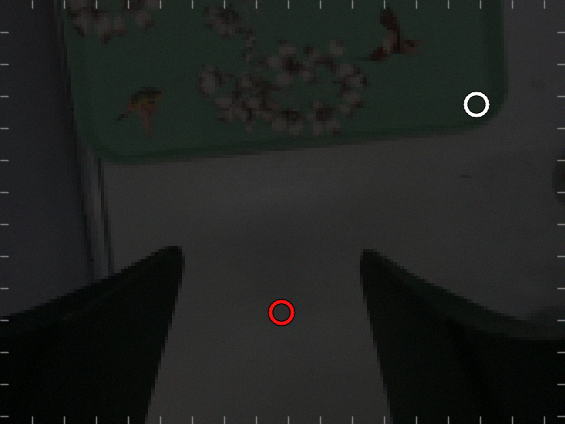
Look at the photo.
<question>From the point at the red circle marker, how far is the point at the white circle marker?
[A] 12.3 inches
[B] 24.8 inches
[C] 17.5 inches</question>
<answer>[A]</answer>
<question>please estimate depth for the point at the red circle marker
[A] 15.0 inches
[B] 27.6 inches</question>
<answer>[A]</answer>
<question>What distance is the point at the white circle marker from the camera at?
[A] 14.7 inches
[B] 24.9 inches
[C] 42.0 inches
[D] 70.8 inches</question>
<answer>[A]</answer>
